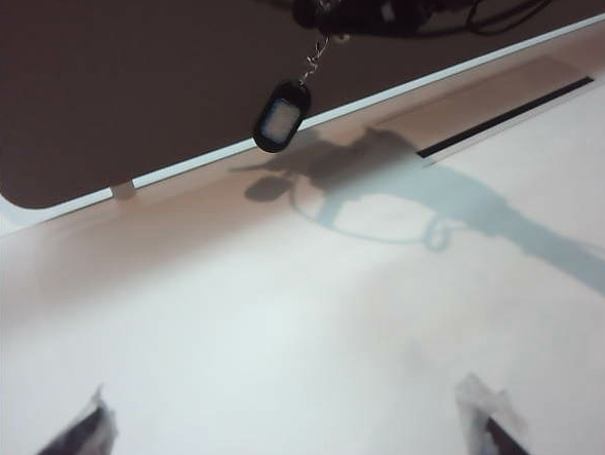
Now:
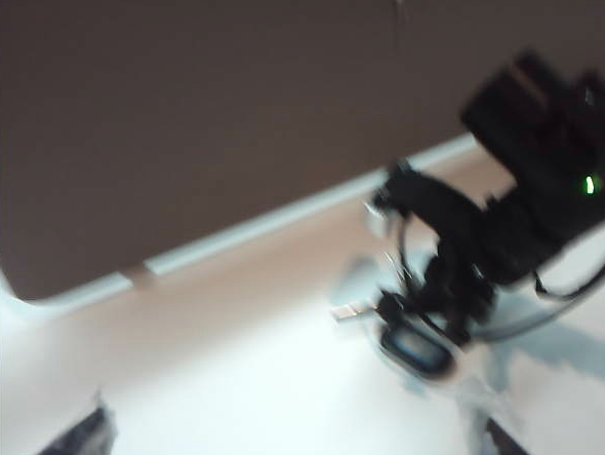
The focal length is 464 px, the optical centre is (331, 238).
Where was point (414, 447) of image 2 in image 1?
[366, 336]
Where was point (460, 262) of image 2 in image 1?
moved
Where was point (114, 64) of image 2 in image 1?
out of view
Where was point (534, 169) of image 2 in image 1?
moved
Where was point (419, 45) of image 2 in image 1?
out of view
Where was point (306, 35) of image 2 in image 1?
out of view
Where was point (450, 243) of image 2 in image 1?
moved
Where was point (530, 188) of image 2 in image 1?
moved
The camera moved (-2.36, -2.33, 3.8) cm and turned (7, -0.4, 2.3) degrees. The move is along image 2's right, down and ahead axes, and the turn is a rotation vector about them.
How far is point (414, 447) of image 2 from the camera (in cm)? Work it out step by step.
In image 1: (366, 336)
Lens distortion: small
With the camera's turn undone = (366, 336) rotated by (-7, 0.4, -2.3) degrees = (376, 396)
Disparity in y = 396 − 447 = -51 px
Pixels from centre = 396 − 238 = 158 px
Depth = (focal length × move down − pixels from centre × move ahead) / disparity = (464 × (-2.33) − 158 × 3.8) / (-51) = (-1081.12 − 600.4) / (-51) = -1681.52 / (-51) = 33.0 cm
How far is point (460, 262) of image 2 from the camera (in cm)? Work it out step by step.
In image 1: it moved, so can't triangulate
Estimated depth ≈ 32.2 cm
